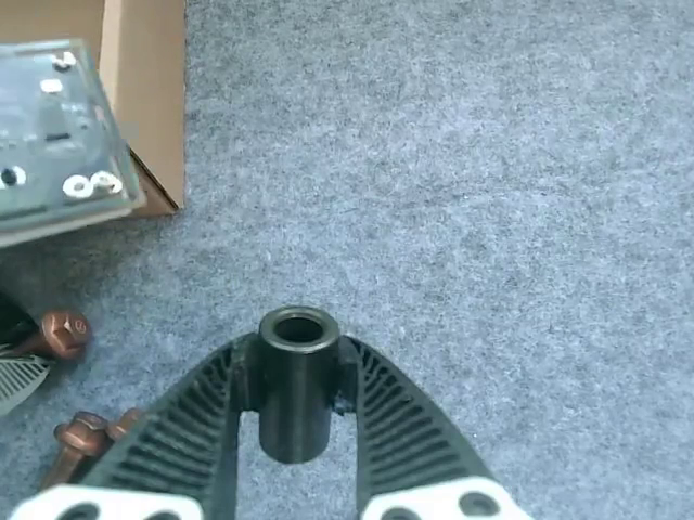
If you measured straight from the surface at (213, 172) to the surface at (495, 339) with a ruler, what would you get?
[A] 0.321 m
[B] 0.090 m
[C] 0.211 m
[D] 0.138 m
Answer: [D]
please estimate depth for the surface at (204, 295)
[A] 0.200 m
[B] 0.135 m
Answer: [A]
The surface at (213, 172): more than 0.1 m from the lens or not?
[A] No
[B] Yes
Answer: [B]
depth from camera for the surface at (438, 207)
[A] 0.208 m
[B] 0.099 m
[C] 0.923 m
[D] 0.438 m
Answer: [A]
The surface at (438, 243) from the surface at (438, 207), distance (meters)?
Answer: 0.016 m
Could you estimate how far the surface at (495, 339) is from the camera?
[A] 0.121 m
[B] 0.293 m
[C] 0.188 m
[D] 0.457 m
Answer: [C]
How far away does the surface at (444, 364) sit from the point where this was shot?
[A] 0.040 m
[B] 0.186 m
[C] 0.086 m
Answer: [B]
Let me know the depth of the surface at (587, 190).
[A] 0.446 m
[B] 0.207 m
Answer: [B]
